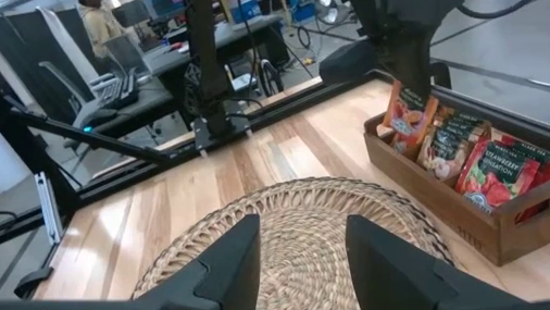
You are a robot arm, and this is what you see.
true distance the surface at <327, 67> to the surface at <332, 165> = 21.3 cm
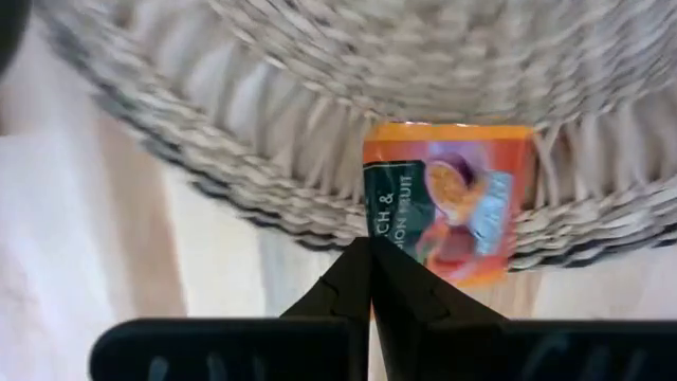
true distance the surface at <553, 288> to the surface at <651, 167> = 6.5 cm
